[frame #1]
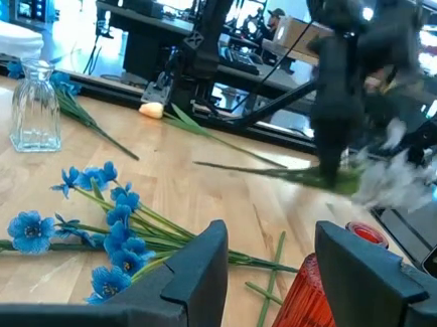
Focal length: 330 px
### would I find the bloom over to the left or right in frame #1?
left

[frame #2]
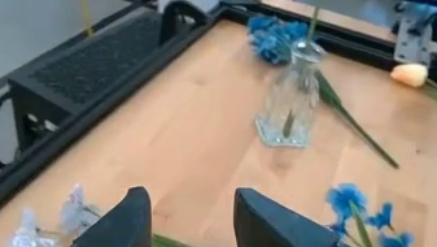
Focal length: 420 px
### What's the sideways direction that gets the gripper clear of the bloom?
left

